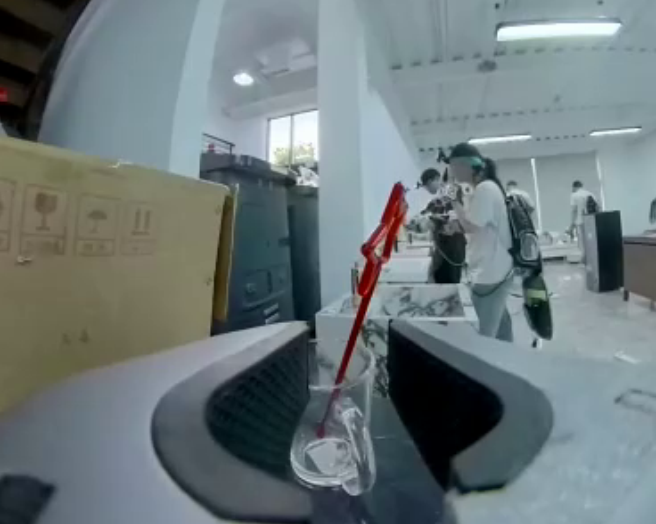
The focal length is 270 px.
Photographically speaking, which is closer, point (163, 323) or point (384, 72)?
point (163, 323)

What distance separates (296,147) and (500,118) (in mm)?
3779

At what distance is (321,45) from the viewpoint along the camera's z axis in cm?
123.1

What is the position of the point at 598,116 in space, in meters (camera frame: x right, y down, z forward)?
(4.698, -2.185, 2.856)

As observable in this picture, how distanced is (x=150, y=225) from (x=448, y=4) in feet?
8.567

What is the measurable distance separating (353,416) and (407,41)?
9.793 ft

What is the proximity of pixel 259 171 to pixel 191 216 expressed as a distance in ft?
2.165

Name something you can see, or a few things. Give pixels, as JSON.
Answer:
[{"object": "stick", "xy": [369, 280]}]

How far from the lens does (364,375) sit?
0.194 meters

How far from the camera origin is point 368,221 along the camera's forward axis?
1340 millimetres

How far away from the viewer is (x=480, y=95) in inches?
115.65

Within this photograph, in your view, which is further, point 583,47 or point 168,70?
point 583,47

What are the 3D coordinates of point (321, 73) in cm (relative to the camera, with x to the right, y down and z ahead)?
(-5.5, -103.4, 125.6)

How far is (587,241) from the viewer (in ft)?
9.133

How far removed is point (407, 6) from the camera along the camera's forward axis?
1.501 meters

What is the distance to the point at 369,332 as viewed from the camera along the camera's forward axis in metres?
0.769

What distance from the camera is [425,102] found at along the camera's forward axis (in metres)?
3.287

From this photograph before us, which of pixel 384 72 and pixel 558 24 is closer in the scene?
pixel 558 24
